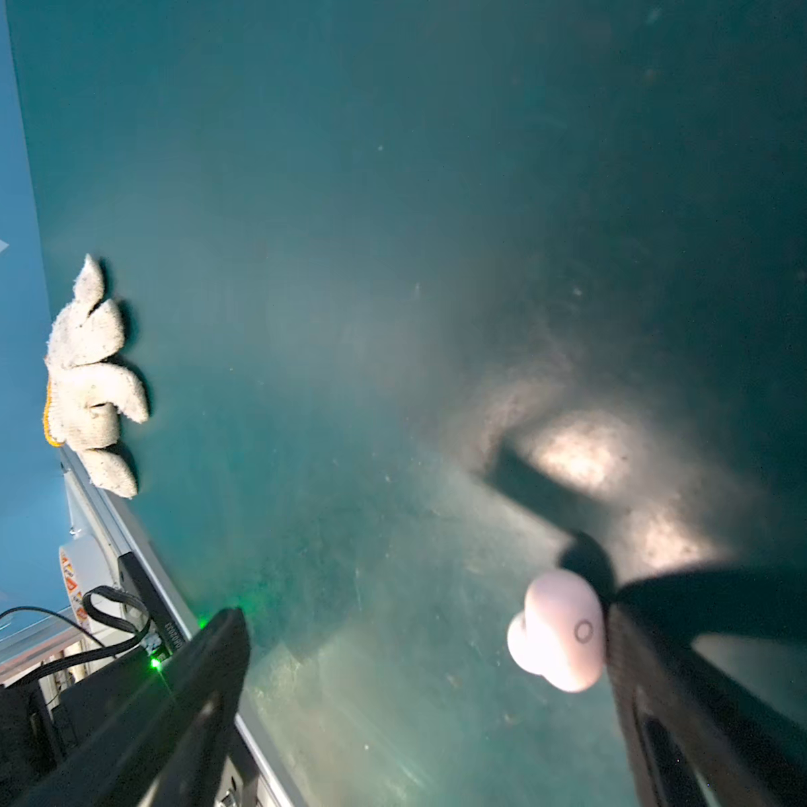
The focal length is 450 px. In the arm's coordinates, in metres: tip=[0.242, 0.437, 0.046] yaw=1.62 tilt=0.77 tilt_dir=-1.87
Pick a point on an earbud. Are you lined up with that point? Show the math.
Earbud: pixel (557, 629)
Where the gripper would land if lowered vertically: (493, 559)
Gap right in the image ≈ 0.023 m
Gap up in the image ≈ 0.003 m
Image right, in the arm's axes = (cos(yaw), sin(yaw)) = (cos(1.62), sin(1.62)) = (-0.049, 0.999)
Image up, in the arm's axes = (-sin(yaw), cos(yaw)) = (-0.999, -0.049)
Move = gap right × image right + gap up × image up = 0.023 × (-0.049, 0.999) + 0.003 × (-0.999, -0.049) = (-0.004, 0.023) m
New position = tip + move = (0.242, 0.437) + (-0.004, 0.023) = (0.238, 0.460) m
Distance to move = √((-0.004)² + 0.023²) = 0.023 m
Lined up (within 0.02 m)? 0.023 ≥ 0.02, so no
